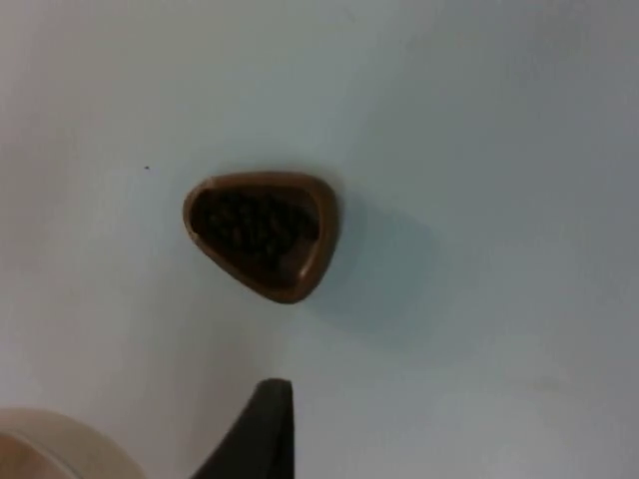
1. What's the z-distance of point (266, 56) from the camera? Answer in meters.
It's 0.376m away.
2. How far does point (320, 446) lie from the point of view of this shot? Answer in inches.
Roughly 14.3in.
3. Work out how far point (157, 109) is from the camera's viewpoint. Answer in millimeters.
Close to 391mm.
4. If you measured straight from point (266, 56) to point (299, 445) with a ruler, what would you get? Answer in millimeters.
Looks like 238mm.
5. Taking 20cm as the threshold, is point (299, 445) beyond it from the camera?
Yes.
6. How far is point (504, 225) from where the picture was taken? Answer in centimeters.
34.2cm.
